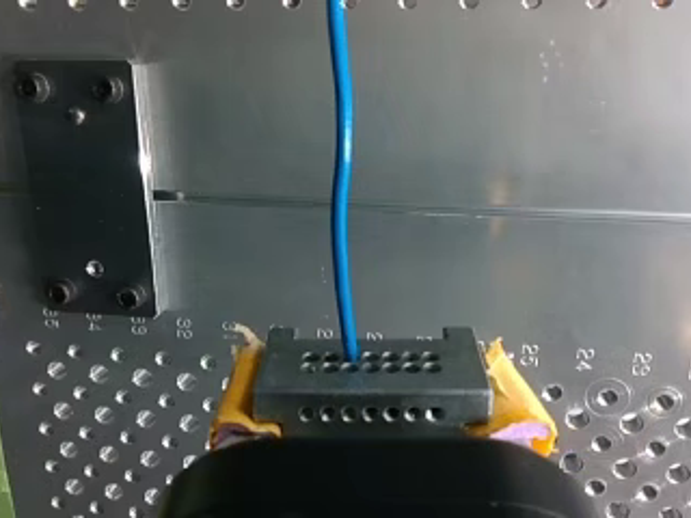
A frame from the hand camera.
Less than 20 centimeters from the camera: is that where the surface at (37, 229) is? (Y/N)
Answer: N
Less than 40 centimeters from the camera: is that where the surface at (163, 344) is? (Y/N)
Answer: Y
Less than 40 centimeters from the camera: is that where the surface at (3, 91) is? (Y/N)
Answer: Y
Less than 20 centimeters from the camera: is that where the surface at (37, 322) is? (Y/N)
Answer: N
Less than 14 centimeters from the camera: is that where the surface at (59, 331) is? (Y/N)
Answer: N
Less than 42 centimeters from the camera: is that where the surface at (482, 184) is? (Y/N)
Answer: Y
